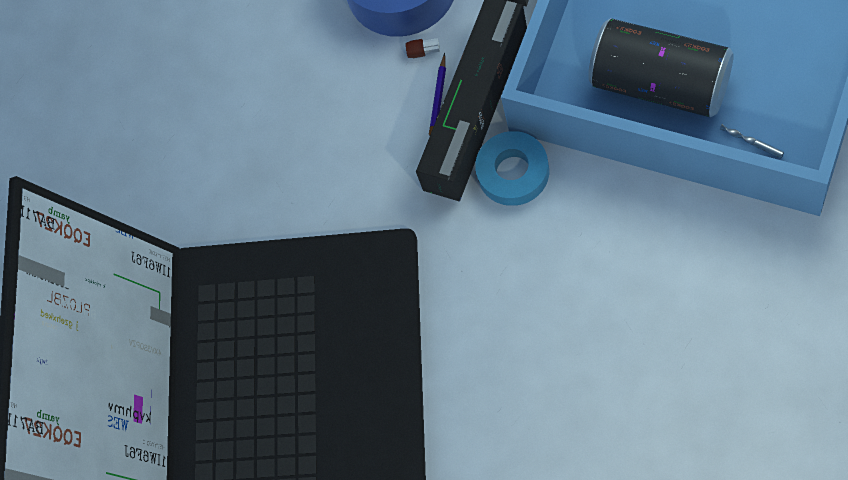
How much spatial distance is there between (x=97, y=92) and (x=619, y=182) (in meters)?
0.53

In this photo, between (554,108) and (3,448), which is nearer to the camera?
(3,448)

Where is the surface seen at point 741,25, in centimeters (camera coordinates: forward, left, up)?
(150.1, -30.4, 20.5)

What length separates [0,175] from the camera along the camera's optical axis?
5.137ft

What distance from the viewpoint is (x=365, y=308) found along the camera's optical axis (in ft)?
4.74

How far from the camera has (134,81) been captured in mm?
1582

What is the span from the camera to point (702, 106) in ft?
4.70

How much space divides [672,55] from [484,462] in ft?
1.33

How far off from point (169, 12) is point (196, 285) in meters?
0.31

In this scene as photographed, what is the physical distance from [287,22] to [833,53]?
21.05 inches

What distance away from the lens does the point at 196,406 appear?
143.4 centimetres

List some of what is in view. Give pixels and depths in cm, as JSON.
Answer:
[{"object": "box", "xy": [472, 99], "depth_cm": 146.5}, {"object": "pencil", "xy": [438, 93], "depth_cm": 151.8}]

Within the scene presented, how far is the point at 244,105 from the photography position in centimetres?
155.3

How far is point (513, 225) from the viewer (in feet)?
4.81

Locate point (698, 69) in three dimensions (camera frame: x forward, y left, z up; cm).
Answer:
(142.0, -24.8, 15.4)

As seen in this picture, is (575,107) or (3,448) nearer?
(3,448)

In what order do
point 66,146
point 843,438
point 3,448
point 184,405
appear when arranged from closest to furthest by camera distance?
point 3,448 < point 843,438 < point 184,405 < point 66,146

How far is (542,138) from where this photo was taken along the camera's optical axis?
1.49 meters
